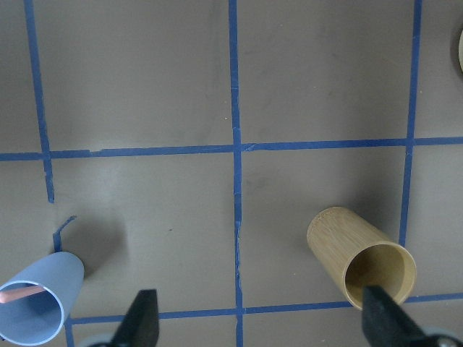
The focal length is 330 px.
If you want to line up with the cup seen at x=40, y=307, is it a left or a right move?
The cup seen at x=40, y=307? left.
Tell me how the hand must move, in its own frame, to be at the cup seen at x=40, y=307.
You'd move 25.2 cm to the left, 13.1 cm down and 24.3 cm forward.
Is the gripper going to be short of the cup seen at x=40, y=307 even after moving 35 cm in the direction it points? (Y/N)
N
